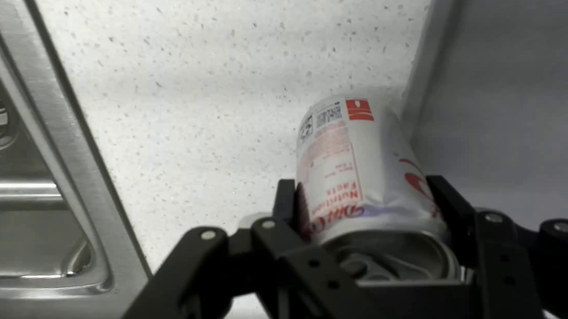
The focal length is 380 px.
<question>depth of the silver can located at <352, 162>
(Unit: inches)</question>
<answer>~5.8 in</answer>
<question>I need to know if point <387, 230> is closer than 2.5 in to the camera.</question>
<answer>Nope</answer>
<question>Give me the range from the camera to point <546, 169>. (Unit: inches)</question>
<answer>~10.5 in</answer>
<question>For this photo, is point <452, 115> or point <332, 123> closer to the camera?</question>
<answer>Point <332, 123></answer>
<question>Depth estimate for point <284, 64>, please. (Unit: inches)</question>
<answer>~9.2 in</answer>
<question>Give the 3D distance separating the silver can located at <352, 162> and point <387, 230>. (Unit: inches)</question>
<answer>~1.3 in</answer>
